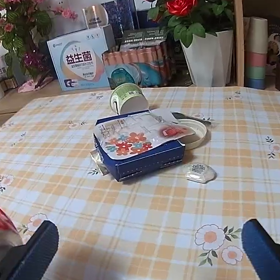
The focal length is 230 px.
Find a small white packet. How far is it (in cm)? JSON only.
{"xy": [200, 174], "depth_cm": 35.0}
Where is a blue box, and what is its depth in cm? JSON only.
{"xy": [143, 159], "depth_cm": 35.0}
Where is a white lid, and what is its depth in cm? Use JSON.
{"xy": [195, 138], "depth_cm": 44.0}
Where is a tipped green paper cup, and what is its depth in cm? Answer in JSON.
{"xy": [127, 99], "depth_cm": 47.9}
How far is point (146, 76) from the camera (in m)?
0.69
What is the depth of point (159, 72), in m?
0.68
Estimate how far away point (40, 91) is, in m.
1.01
